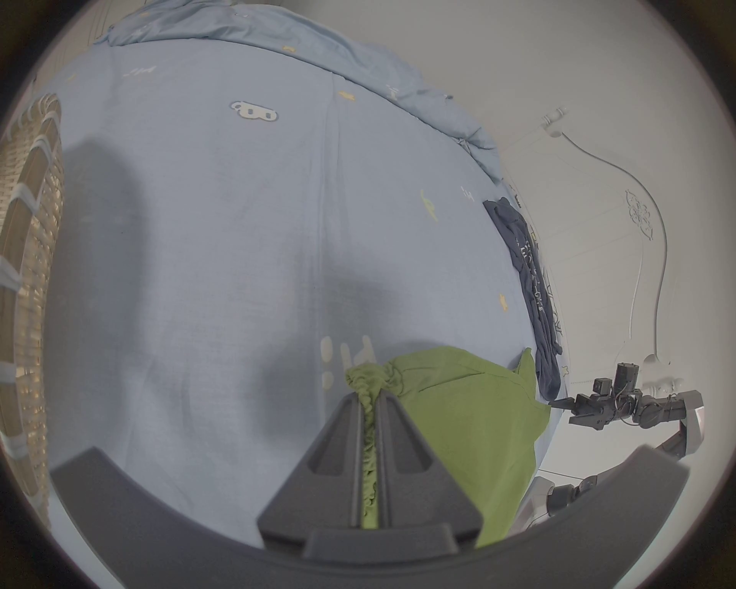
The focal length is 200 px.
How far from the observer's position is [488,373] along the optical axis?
0.195 meters

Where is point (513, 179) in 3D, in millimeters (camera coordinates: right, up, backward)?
(807, 639, -858)

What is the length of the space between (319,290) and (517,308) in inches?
16.90

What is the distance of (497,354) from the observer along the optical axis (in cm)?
25.7

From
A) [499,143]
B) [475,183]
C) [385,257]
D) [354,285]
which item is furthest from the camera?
[499,143]

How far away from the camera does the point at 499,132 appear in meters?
0.878

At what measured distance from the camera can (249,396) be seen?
9.2 cm

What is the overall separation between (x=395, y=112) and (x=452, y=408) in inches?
20.25

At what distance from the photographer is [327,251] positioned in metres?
0.145

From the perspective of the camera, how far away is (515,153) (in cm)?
82.1

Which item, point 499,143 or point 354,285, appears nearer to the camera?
point 354,285

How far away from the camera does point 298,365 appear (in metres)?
0.112

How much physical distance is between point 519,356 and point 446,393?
26.7cm

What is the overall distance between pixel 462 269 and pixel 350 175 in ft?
0.609

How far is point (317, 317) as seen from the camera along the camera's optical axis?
12.7 centimetres

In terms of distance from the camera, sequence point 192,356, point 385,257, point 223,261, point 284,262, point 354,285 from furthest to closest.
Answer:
1. point 385,257
2. point 354,285
3. point 284,262
4. point 223,261
5. point 192,356

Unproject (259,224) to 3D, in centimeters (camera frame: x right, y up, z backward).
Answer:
(-7.4, 4.8, -12.1)

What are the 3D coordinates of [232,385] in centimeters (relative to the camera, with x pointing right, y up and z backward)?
(-7.3, -4.9, -8.8)

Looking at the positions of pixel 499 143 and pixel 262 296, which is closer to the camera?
pixel 262 296

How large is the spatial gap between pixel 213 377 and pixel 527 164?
1393 mm

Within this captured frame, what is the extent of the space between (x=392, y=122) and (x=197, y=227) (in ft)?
1.213

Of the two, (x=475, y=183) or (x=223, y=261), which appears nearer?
(x=223, y=261)

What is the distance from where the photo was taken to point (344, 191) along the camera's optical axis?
0.172 metres
